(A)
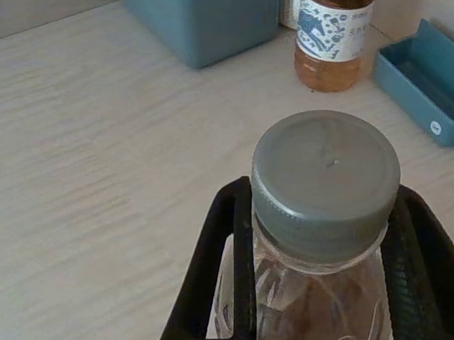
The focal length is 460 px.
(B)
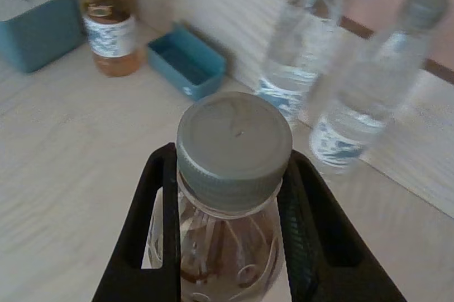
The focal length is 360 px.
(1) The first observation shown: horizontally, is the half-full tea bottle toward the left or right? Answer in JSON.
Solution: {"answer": "right"}
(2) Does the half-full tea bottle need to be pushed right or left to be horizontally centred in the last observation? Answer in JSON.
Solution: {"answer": "right"}
